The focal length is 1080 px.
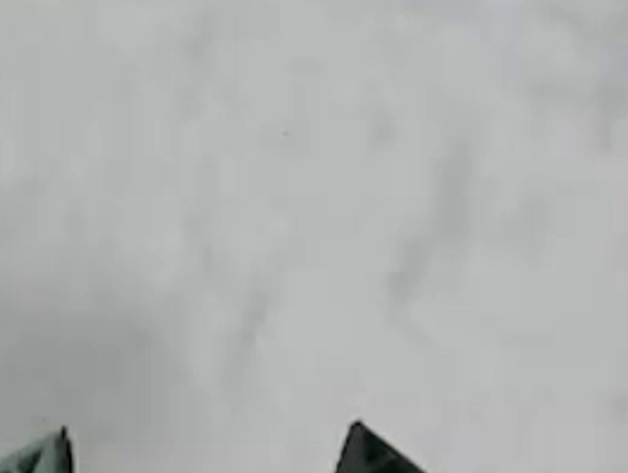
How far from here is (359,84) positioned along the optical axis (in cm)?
16.5

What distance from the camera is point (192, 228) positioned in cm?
16.0

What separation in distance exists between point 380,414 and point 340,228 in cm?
2.7

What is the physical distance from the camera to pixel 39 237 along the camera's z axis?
0.519 feet

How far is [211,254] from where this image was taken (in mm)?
159

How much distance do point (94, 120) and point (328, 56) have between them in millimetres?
36

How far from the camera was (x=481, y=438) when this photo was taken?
0.514ft

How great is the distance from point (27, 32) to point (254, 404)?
0.066 m

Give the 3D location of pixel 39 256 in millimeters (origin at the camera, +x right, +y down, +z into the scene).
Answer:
(-40, 3, 158)

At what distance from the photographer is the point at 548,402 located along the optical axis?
6.22 inches

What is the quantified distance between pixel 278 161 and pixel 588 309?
0.048 m

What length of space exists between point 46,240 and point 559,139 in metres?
0.075

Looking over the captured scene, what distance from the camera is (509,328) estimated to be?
0.523ft

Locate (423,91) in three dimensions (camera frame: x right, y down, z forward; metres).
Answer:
(0.016, -0.021, 0.165)

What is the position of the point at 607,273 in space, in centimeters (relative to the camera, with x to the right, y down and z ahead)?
(4.0, 0.5, 16.2)

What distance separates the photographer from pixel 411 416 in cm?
15.7

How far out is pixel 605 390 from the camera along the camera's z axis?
0.159 m
